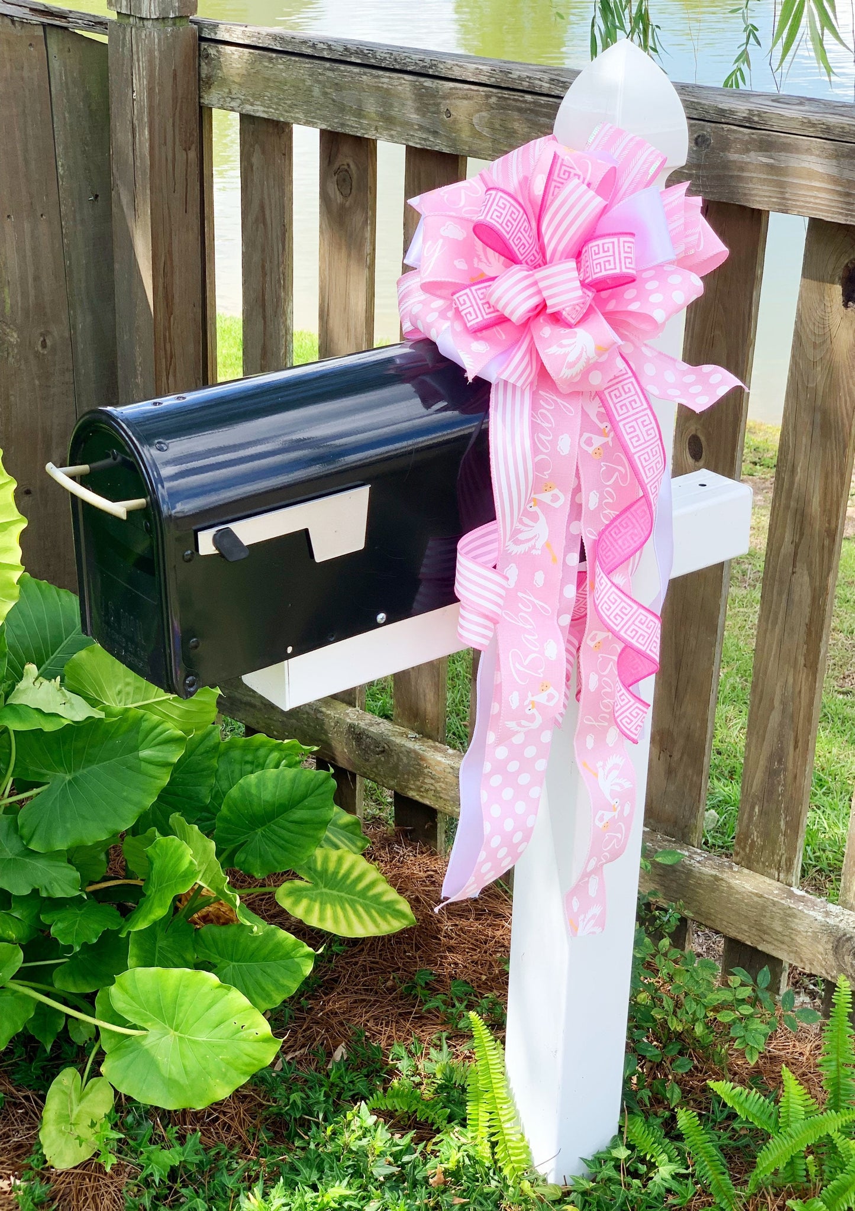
(1) Give the depth of the white mailbox bracket at <437, 631> relative to the camera. Use m. Roughly is fine. Number only.
Solution: 2.0
(2) Give the depth of pixel <678, 863> relative to the camera. Use m. Roughly is fine. Number only.
Solution: 2.7
(3) Give the depth of the white mailbox post at <557, 846> relative to the camera. Use m. Roughly is fine. Number only.
Solution: 2.1
(4) Give the depth of pixel <748, 943> relative to the camera. Use m. Roughly is fine. Number only.
Solution: 2.6
(5) Give the depth of the pointed post cap at <625, 103> relative to the camera. Use m. Roughly is fine. Number only.
Solution: 1.8
